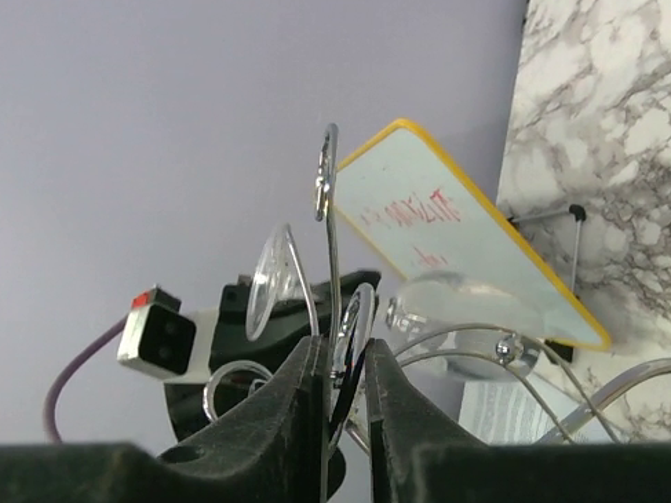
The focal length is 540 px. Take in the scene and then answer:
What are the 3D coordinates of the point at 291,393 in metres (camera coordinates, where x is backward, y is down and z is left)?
(-0.100, 0.026, 0.008)

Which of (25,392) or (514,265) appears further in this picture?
(25,392)

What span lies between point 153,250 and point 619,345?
1.826 ft

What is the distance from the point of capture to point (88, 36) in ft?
2.251

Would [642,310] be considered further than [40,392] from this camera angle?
No

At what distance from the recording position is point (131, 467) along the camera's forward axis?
3.6cm

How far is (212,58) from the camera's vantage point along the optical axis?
718 millimetres

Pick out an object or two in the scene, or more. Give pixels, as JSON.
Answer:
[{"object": "rack", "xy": [327, 200]}]

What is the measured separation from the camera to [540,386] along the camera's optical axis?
0.586 m

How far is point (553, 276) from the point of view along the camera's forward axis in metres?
0.444

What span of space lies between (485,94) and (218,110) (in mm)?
385

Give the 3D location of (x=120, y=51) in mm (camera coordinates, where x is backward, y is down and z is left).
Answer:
(-694, -246, 265)

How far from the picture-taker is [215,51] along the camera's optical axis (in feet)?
2.354

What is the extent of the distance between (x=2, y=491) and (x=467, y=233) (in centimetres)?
48.5

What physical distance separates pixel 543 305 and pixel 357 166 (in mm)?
235

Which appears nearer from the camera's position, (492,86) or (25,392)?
(25,392)

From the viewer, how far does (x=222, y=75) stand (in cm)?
72.1

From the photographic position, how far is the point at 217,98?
2.364 ft
